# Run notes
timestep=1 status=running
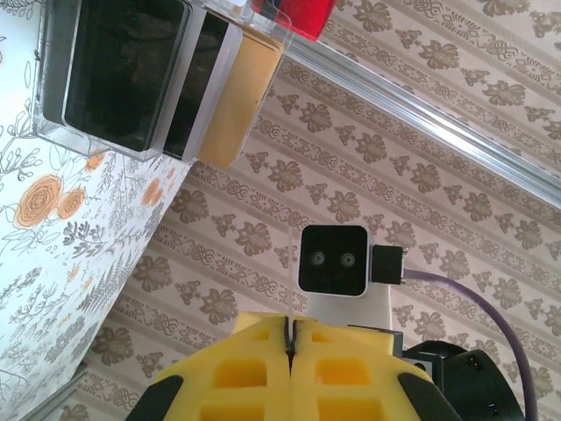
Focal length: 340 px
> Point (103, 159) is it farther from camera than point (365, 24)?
nope
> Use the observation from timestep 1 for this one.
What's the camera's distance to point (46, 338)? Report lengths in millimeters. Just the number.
351
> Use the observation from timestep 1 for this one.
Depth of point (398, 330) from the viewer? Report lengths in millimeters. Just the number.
685
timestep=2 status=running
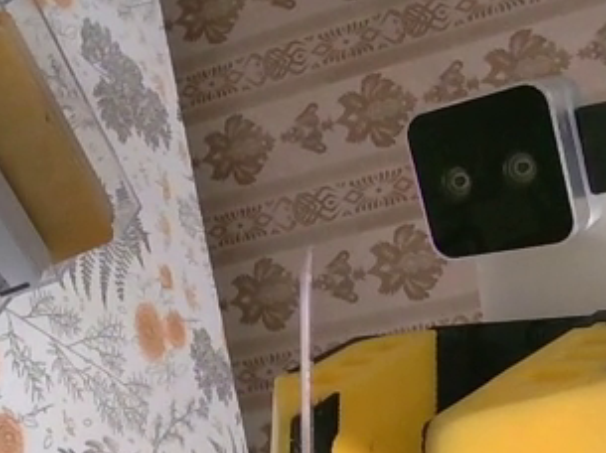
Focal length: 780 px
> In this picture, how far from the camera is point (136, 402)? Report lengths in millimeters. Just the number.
488
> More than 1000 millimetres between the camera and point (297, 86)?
nope
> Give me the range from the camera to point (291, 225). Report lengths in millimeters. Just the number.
726
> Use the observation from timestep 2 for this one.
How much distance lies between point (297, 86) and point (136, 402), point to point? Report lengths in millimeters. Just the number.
362
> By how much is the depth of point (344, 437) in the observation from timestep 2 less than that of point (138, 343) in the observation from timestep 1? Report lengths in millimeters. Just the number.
451
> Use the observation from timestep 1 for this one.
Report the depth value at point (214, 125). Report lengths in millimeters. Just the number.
227
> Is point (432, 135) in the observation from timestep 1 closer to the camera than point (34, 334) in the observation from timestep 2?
nope
